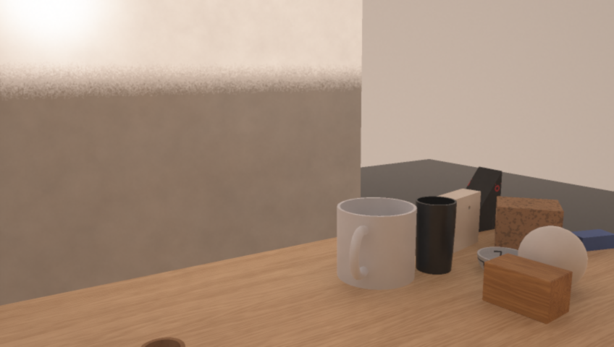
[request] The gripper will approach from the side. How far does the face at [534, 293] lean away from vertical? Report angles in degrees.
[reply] 0
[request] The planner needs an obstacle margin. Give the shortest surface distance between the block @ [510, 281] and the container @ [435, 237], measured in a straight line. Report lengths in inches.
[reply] 2.6
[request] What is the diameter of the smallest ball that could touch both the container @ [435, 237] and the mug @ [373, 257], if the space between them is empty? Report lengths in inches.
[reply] 0.2
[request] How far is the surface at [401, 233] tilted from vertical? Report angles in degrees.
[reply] 0
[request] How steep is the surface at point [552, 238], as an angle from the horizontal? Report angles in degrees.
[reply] 37
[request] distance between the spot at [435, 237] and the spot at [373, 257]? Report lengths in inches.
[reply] 3.3
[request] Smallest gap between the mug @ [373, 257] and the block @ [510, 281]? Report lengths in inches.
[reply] 3.1
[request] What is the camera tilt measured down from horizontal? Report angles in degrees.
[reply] 11
